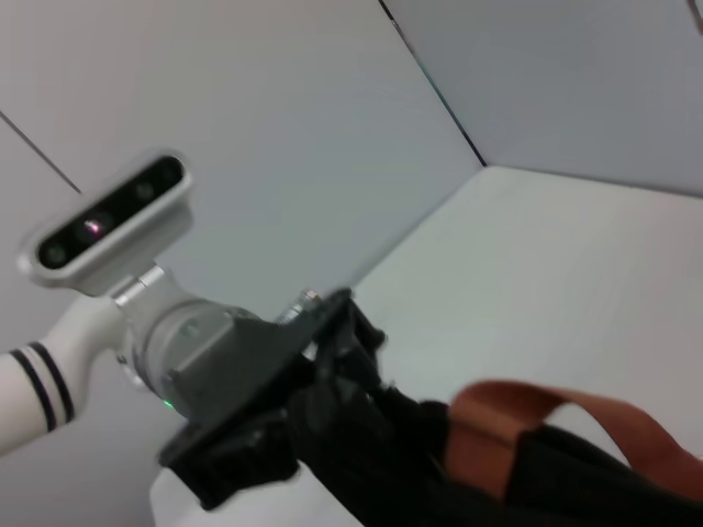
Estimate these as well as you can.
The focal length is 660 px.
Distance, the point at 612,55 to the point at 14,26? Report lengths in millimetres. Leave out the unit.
575
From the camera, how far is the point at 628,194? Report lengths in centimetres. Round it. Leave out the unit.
66
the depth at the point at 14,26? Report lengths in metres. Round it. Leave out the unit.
0.68
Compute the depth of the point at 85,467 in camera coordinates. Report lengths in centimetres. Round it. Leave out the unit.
82
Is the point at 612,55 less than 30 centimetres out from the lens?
No.
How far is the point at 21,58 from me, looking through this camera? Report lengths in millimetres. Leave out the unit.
685
